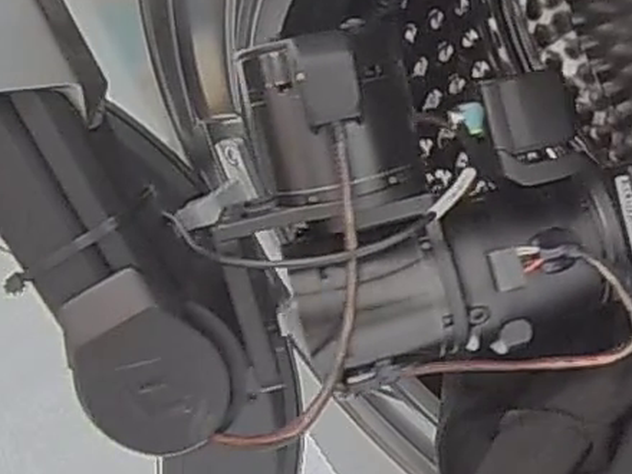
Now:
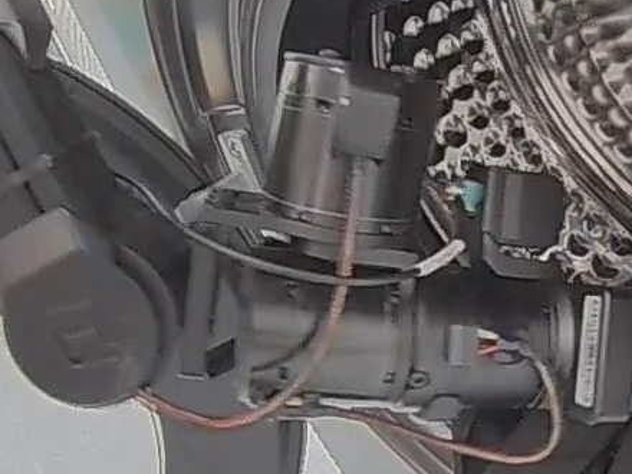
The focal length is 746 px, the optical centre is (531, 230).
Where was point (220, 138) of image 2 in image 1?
[217, 147]
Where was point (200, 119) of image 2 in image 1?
[196, 127]
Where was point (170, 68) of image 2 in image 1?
[165, 74]
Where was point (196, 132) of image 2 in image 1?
[192, 139]
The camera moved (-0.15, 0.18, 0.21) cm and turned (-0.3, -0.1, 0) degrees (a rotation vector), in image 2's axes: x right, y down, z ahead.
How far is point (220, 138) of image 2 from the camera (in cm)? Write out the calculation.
Match in image 1: (217, 147)
Lens distortion: too large to triangulate
Depth by eye ≈ 37.1 cm
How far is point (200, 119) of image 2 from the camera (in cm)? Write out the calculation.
Match in image 1: (196, 127)
Lens distortion: too large to triangulate
Depth by eye ≈ 37.3 cm
